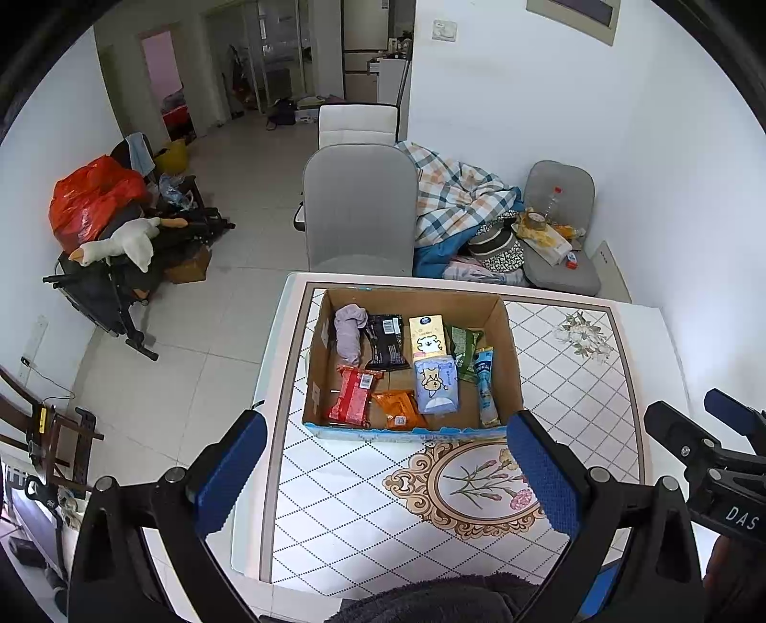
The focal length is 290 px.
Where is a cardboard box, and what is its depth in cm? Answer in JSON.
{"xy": [472, 310], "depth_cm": 52.5}
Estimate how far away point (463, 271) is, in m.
1.111
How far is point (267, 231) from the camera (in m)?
1.697
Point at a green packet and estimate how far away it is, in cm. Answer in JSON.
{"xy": [464, 340], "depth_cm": 49.9}
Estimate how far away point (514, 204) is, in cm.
102.6
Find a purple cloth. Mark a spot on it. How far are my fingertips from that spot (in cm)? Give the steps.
Where the fingertips would meet: pixel (384, 402), depth ≈ 13.1 cm
Purple cloth: pixel (349, 318), depth ≈ 50.4 cm
Forward = object depth − fingertip depth = 50.4 − 13.1 = 37.3 cm
Right of the fingertips ≈ -6.0 cm
Down from the fingertips ≈ -4.6 cm
Total distance = √(forward² + right² + down²) = √(37.3² + (-6.0)² + (-4.6)²) = 38.1 cm
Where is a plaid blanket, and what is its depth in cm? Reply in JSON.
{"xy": [458, 195], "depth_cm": 101.7}
